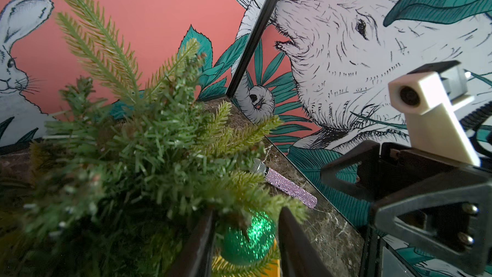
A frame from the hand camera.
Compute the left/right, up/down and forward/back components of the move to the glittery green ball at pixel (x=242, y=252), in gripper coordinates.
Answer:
left 3mm; down 69mm; forward 20mm
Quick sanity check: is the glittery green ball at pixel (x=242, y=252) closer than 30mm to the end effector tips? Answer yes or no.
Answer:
no
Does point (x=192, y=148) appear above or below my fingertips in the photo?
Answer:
above
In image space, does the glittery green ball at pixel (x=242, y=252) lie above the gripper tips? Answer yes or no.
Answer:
no
